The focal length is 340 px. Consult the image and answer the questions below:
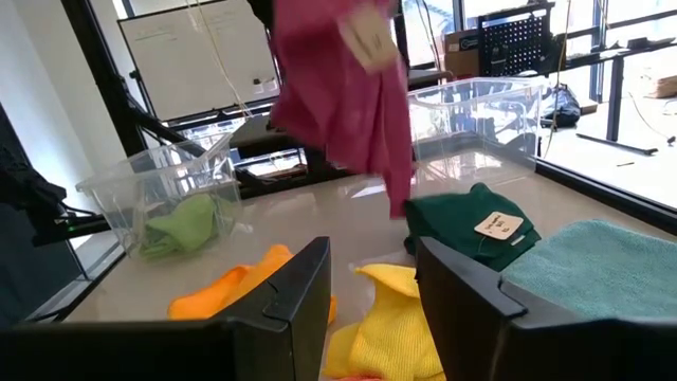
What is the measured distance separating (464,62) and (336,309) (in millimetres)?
2662

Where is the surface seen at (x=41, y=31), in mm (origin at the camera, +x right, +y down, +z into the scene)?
(-2771, -1472, 3136)

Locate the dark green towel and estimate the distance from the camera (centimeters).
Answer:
(471, 229), 37.0 centimeters

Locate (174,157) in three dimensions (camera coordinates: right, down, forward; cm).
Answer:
(-33.0, -6.8, 66.6)

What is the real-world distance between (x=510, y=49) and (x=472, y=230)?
2.540 m

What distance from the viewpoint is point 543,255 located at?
12.91 inches

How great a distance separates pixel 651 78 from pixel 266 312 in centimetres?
459.5

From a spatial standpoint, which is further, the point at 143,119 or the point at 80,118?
the point at 80,118

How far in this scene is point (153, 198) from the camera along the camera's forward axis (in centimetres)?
50.8

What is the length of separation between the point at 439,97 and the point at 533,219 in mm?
307

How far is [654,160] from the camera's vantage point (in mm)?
2729

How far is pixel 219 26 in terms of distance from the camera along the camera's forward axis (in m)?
3.123

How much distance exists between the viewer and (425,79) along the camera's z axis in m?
1.109

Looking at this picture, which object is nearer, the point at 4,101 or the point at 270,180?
the point at 270,180

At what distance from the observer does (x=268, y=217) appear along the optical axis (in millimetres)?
631

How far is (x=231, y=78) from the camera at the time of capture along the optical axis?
3.300 m

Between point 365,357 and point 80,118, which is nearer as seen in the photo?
point 365,357

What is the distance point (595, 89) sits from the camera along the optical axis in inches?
138.54
